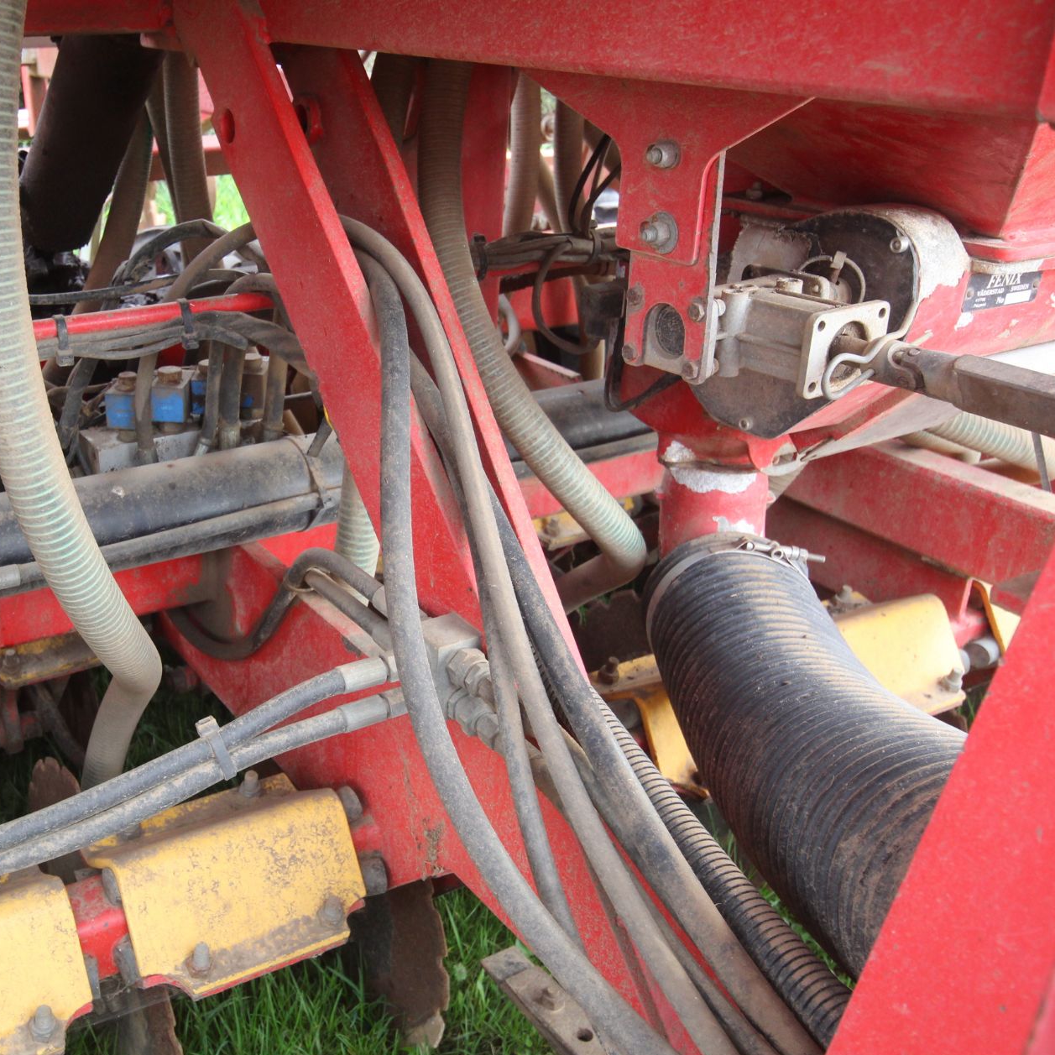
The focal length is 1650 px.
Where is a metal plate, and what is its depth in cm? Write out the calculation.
Position in the image: (236, 886)
Opposite edges: (129, 915), (352, 851)
Span in pixels = sqrt((352 - 129)**2 + (915 - 851)**2) = 232 px
Actual span ~ 20.1 cm
Distance from the camera = focal length * actual span / span in pixels = 1650 * 20.1 / 232 = 143.0 cm
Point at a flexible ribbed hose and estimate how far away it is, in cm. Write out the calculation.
Position in the image: (497, 359)
Opposite edges: (429, 70), (603, 592)
Span in pixels = sqrt((603 - 429)**2 + (592 - 70)**2) = 550 px
Actual span ~ 50.6 cm
Distance from the camera = focal length * actual span / span in pixels = 1650 * 50.6 / 550 = 151.8 cm
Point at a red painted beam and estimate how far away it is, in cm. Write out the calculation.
Position in the image: (938, 508)
Opposite edges: (800, 476), (1054, 540)
Span in pixels = sqrt((1054 - 800)**2 + (540 - 476)**2) = 262 px
Actual span ~ 28.5 cm
Distance from the camera = focal length * actual span / span in pixels = 1650 * 28.5 / 262 = 179.5 cm
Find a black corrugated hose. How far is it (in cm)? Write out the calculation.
Position in the image: (795, 735)
Opposite edges: (692, 541), (888, 909)
Span in pixels = sqrt((888 - 692)**2 + (909 - 541)**2) = 417 px
Actual span ~ 31.8 cm
Distance from the camera = focal length * actual span / span in pixels = 1650 * 31.8 / 417 = 125.8 cm
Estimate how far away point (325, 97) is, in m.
1.436
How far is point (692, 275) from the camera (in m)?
1.225
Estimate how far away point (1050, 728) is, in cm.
85.0
